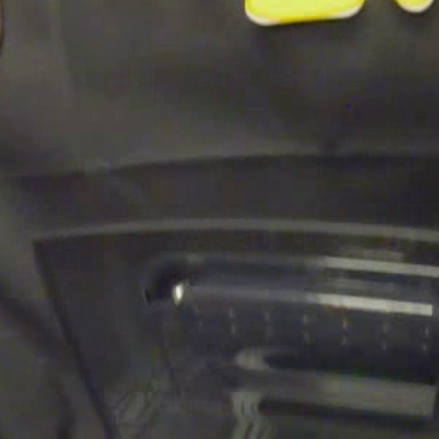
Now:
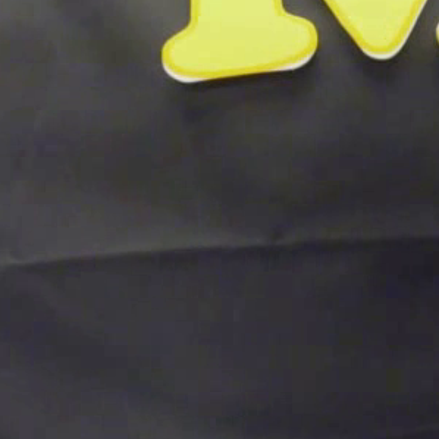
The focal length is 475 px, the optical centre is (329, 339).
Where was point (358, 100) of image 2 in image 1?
[399, 42]
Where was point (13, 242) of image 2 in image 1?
[109, 150]
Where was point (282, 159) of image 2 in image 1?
[338, 86]
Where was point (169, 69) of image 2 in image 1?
[250, 14]
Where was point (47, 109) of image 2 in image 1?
[149, 44]
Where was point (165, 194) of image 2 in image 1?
[242, 112]
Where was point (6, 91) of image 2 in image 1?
[114, 29]
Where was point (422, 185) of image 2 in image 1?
out of view
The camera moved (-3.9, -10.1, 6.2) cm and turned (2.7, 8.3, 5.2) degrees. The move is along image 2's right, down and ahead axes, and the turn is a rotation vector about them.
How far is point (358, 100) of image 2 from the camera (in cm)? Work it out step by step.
In image 1: (399, 42)
Lens distortion: too large to triangulate
Depth ≈ 32.5 cm
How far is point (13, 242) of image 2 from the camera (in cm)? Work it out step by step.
In image 1: (109, 150)
Lens distortion: too large to triangulate
Depth ≈ 38.8 cm
